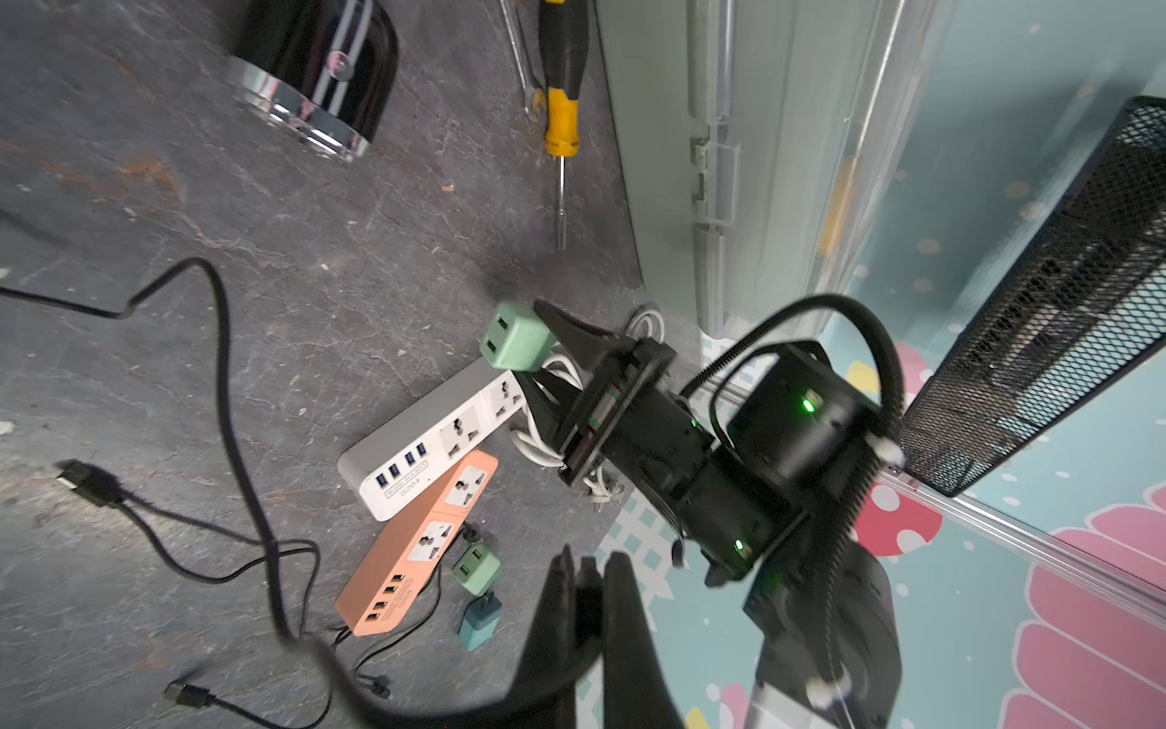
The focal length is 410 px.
**Question:** Does the green charger @ x=516, y=345 measure less than 2 cm from side to side? (Y/N)
**Answer:** N.

**Question:** So how far away from us is the green charger @ x=516, y=345 in this picture? Tell me briefly.
**Answer:** That's 28.7 cm.

**Question:** Tell me the distance from the viewpoint to the black plug @ x=188, y=694. Tell me briefly.
**Answer:** 25.1 cm from the camera.

